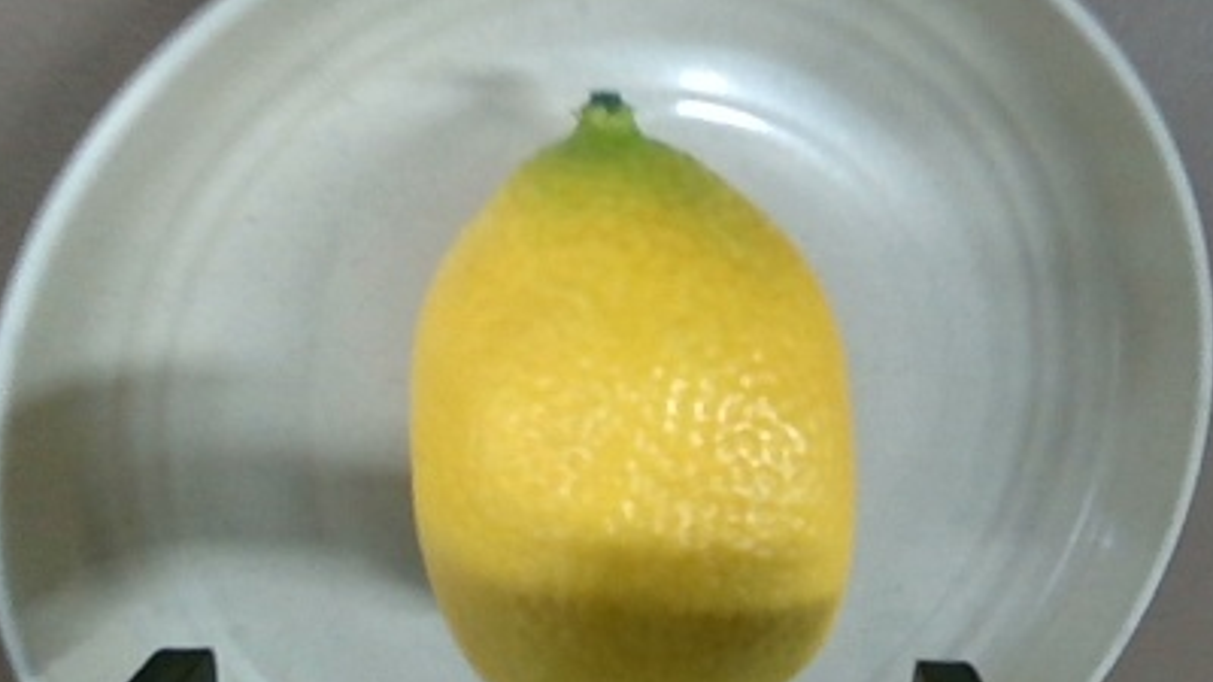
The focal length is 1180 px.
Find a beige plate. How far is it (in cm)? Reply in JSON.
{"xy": [962, 137], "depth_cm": 19.3}
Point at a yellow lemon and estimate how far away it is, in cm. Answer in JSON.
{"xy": [635, 425], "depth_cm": 14.0}
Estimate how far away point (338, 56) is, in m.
0.167
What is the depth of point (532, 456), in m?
0.142
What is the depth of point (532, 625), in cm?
14.6
